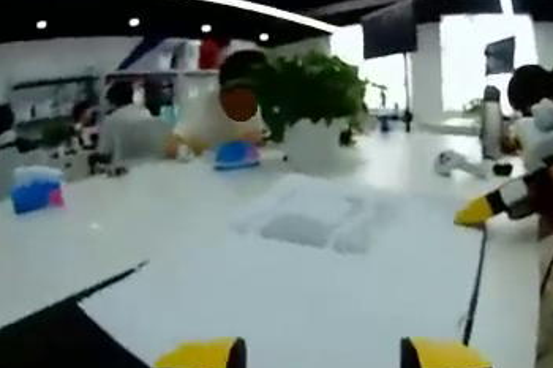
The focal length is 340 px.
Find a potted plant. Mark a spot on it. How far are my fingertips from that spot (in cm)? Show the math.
Where the fingertips would meet: pixel (310, 329), depth: about 12.4 cm
Potted plant: pixel (310, 95), depth: about 76.1 cm
Forward = object depth - fingertip depth = 76.1 - 12.4 = 63.7 cm
Right of the fingertips: about -1.4 cm
Down from the fingertips: about -29.8 cm
Total distance = sqrt(forward^2 + right^2 + down^2) = sqrt(63.7^2 + (-1.4)^2 + (-29.8)^2) = 70.3 cm
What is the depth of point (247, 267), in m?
0.315
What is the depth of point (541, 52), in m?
4.016
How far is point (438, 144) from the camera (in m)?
1.326
